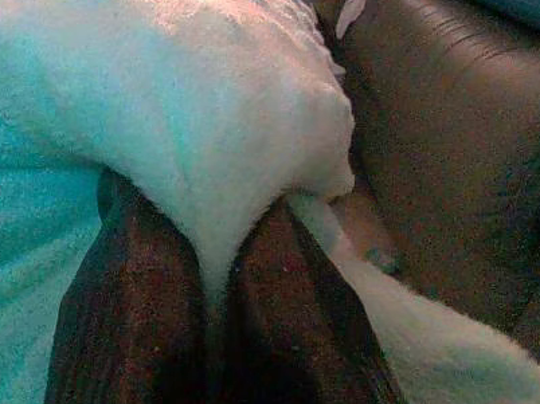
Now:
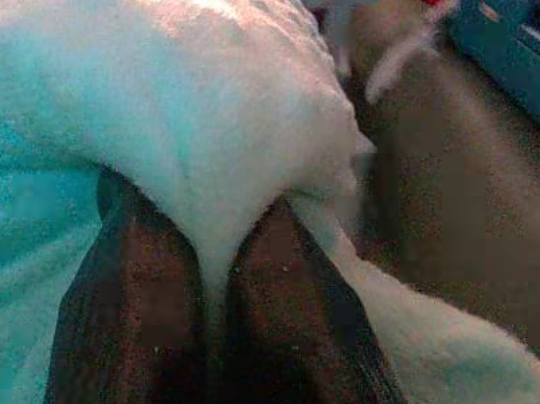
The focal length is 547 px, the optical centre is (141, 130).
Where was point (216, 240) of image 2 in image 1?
moved
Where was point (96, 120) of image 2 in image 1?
moved
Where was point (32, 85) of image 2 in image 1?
moved
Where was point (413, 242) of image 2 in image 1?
[384, 146]
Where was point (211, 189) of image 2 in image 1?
moved
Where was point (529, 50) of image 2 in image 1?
out of view
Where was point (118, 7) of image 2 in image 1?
moved
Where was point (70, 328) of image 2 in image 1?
on the gripper
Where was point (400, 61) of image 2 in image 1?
out of view
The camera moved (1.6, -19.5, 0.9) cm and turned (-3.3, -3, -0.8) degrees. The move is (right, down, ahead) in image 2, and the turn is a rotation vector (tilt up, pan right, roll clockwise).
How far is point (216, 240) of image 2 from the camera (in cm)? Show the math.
In image 1: it moved, so can't triangulate
Depth ~ 6.7 cm
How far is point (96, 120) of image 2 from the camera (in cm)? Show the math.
In image 1: it moved, so can't triangulate
Depth ~ 8.3 cm
